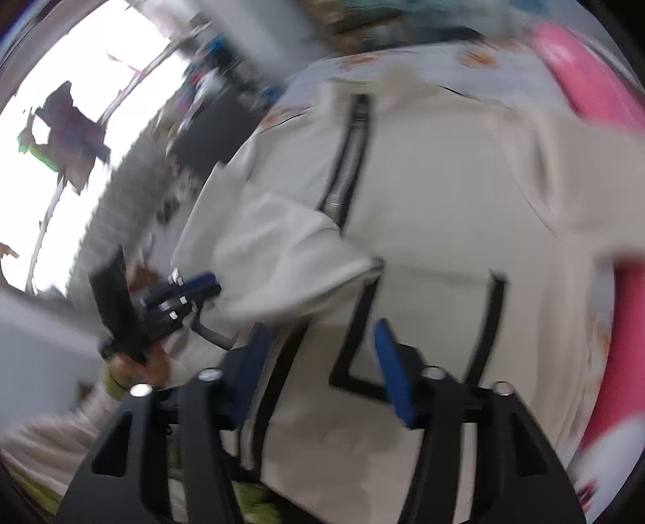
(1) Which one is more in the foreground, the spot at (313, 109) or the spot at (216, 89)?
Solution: It looks like the spot at (313, 109) is nearer.
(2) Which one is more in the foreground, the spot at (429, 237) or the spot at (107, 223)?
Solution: It looks like the spot at (429, 237) is nearer.
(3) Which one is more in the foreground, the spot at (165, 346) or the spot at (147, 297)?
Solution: It looks like the spot at (147, 297) is nearer.
